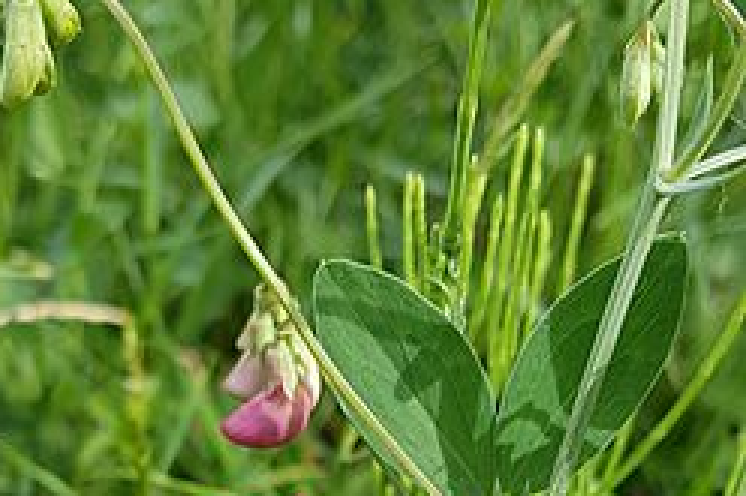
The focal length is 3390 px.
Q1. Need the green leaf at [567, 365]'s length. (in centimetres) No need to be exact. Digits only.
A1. 3

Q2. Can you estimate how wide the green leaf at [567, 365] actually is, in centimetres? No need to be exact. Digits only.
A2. 1

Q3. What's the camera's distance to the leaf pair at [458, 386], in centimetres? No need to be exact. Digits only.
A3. 31

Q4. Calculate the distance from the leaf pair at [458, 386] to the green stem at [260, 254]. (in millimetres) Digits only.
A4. 26

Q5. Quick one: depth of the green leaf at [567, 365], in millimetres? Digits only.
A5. 309

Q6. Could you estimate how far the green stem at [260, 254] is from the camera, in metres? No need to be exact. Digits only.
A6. 0.30

